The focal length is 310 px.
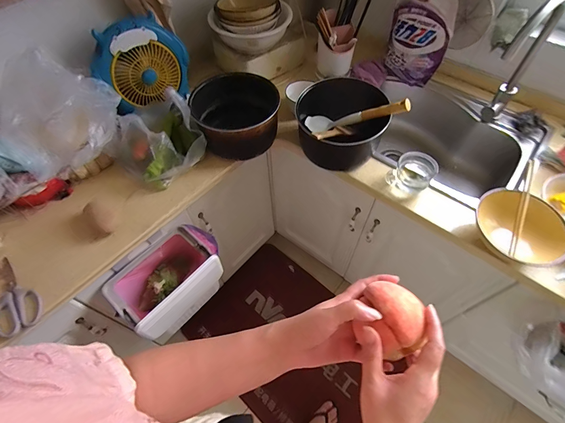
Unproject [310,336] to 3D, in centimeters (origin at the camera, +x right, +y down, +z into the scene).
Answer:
(3.1, 14.0, 34.3)

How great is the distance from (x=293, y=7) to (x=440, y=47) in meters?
0.525

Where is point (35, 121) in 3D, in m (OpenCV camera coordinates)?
(-0.516, -0.189, 0.645)

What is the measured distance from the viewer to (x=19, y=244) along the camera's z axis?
0.729 metres

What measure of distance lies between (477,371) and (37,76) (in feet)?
4.826

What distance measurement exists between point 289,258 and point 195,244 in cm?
71.6

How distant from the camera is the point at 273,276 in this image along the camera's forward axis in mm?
1503

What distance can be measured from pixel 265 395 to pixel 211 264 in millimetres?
711

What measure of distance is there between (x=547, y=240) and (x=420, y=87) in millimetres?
573

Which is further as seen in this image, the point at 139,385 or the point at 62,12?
the point at 62,12

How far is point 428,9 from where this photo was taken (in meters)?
0.845

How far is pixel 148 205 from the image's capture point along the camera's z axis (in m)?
0.782

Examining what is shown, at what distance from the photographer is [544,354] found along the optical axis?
0.626m

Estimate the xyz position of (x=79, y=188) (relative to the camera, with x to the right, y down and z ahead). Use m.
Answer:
(-0.530, -0.061, 0.807)

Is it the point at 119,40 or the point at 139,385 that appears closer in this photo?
the point at 139,385

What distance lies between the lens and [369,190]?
81.6 cm

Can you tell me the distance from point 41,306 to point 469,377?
131.4cm

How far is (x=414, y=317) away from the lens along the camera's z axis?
335 millimetres

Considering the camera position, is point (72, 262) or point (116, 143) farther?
point (116, 143)

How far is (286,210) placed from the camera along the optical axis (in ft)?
4.166

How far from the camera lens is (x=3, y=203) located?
2.158 ft

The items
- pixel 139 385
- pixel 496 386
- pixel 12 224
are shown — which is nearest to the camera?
pixel 139 385

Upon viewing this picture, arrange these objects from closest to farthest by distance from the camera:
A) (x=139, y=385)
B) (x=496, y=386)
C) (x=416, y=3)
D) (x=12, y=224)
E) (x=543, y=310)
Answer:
(x=139, y=385)
(x=543, y=310)
(x=12, y=224)
(x=416, y=3)
(x=496, y=386)
